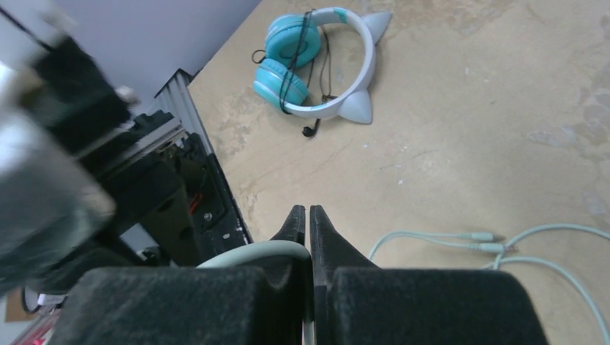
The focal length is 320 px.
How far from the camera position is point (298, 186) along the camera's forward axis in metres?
0.473

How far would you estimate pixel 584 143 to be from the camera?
0.300 meters

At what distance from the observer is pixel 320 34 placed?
1.727ft

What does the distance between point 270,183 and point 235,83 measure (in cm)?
23.6

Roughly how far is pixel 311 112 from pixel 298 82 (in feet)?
0.164

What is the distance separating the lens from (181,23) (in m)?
0.657

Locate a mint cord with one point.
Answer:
(247, 251)

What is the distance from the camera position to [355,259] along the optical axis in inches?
3.23

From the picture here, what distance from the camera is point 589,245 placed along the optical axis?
278 mm

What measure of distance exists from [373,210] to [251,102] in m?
0.310

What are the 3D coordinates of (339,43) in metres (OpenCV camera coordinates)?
(0.055, -0.202, 0.500)

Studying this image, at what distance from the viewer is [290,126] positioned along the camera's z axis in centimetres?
51.2

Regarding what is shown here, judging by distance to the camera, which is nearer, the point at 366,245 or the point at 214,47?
the point at 366,245

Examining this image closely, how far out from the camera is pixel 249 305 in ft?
0.106

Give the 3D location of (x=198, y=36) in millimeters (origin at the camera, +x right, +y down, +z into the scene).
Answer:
(-230, -293, 694)

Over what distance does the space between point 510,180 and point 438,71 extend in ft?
0.530

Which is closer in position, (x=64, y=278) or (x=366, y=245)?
(x=64, y=278)

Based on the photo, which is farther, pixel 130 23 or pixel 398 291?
pixel 130 23
